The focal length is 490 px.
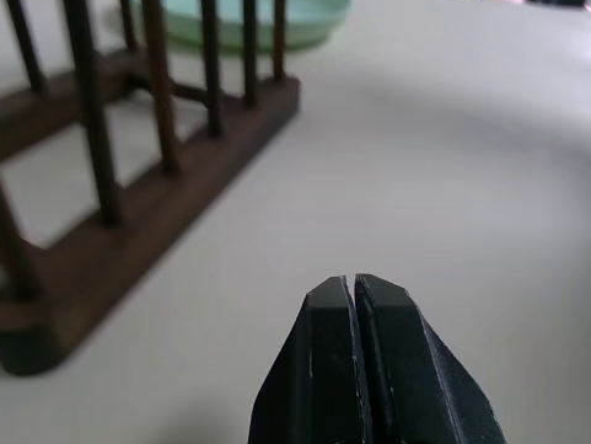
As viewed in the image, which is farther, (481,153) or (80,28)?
(481,153)

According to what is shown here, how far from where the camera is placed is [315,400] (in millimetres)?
62

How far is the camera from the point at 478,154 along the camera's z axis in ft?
0.89

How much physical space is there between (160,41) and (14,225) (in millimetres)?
82

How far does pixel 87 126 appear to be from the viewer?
15.4cm

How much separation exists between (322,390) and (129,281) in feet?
0.39

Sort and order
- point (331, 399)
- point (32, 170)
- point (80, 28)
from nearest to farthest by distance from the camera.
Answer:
point (331, 399), point (80, 28), point (32, 170)

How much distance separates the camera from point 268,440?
60 mm

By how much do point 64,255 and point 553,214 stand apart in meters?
0.21

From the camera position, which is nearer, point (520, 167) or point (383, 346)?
point (383, 346)

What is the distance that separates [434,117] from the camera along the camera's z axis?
308 millimetres

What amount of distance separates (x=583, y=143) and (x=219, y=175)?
225mm

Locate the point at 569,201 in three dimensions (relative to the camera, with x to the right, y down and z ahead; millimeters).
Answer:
(137, -10, 238)

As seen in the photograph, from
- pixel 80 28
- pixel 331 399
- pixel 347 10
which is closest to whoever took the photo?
pixel 331 399

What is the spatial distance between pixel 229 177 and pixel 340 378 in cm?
17.2

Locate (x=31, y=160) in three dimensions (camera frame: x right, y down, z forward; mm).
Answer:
(-131, -31, 244)

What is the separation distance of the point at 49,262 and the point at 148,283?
0.03 meters

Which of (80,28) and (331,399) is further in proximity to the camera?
(80,28)

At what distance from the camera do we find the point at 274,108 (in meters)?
0.27

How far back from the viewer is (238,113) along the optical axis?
257 millimetres

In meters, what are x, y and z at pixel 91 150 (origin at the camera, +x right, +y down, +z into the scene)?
(-0.066, -0.023, 0.158)

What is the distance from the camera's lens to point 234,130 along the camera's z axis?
0.792ft

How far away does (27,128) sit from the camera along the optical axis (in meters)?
0.25
